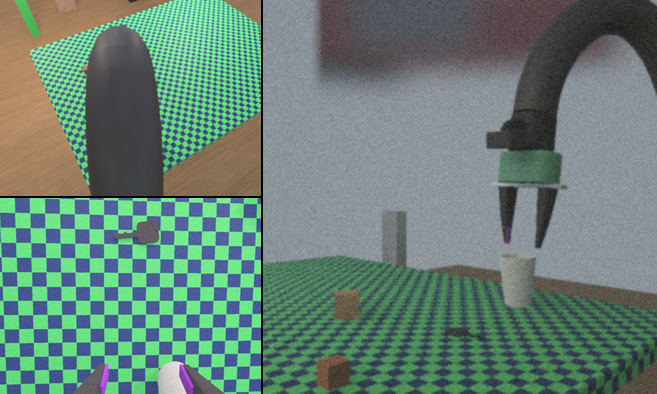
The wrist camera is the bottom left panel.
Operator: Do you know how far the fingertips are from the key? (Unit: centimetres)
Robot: 16.5 centimetres.
